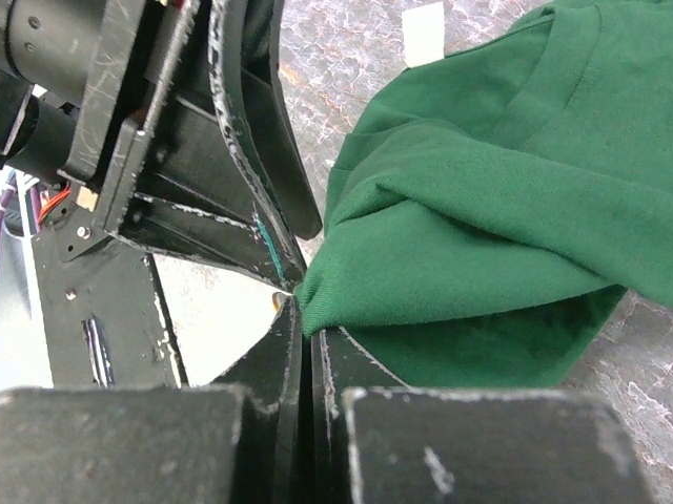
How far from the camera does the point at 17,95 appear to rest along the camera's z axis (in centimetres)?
31.5

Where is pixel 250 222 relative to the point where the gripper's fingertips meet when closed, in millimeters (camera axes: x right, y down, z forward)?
(-24, -29, 28)

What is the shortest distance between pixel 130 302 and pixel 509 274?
29.4cm

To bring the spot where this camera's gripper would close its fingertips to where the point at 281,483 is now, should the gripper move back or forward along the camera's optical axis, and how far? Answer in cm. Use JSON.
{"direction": "back", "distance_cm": 9.1}

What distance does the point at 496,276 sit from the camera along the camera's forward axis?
6.38 inches

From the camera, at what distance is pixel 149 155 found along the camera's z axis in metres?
0.149

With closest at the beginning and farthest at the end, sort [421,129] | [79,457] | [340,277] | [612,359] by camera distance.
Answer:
1. [79,457]
2. [340,277]
3. [421,129]
4. [612,359]

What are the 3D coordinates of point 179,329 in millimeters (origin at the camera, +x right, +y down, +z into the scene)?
(-117, 58, 333)

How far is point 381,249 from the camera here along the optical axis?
5.79 inches

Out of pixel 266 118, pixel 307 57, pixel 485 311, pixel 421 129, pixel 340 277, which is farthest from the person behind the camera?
pixel 307 57

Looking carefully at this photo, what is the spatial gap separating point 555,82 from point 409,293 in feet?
0.582

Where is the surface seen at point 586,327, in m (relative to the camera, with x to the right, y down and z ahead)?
(0.119, 0.036, 0.222)

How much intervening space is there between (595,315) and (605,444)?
0.217 meters

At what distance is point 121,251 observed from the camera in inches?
14.53

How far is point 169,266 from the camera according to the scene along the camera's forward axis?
1.152 feet

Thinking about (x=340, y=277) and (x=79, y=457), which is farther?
(x=340, y=277)

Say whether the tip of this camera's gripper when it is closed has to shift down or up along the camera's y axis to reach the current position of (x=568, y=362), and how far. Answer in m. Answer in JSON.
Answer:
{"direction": "down", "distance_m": 0.035}

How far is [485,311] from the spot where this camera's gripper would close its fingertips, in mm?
60

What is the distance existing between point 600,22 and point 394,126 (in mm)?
120

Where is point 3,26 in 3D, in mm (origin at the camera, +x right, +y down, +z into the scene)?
(-110, -74, 143)

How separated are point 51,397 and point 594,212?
7.61 inches

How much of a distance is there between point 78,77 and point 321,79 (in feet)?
0.737

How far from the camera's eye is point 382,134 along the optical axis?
25.9 centimetres

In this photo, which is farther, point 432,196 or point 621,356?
point 621,356

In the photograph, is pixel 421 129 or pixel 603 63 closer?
pixel 421 129

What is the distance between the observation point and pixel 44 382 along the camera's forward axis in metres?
0.357

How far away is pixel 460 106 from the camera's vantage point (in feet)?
0.863
